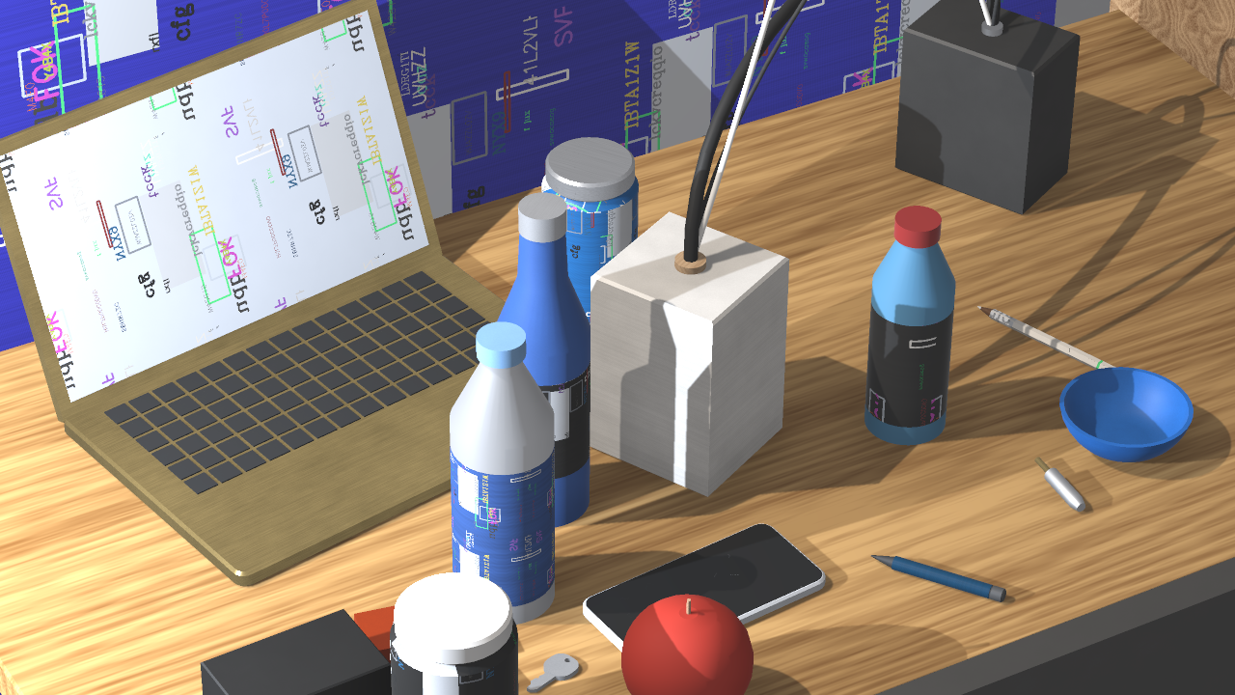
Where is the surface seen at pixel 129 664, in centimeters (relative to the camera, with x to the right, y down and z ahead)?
(-30.1, 19.5, 235.6)

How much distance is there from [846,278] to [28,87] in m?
0.587

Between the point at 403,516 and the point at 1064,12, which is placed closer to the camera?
the point at 403,516

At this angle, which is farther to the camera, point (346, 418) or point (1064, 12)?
point (1064, 12)

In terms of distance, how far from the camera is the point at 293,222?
2620mm

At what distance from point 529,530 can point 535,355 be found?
11.3cm

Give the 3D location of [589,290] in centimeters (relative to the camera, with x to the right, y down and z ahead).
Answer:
(-1.9, -3.9, 258.8)

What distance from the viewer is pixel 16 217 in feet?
8.187

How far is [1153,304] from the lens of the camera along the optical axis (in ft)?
8.768

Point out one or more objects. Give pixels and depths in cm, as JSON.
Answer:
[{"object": "plug", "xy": [1061, 486], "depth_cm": 249.1}]

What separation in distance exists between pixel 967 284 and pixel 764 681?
0.452 metres

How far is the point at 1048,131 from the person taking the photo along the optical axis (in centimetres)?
274.4

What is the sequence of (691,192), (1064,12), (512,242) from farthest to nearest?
(1064,12)
(512,242)
(691,192)

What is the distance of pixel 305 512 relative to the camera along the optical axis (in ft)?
8.067

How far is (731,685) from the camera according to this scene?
2.281 meters

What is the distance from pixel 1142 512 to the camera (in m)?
2.485

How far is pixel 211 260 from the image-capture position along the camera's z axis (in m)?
2.586

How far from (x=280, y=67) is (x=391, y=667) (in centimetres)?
52.7
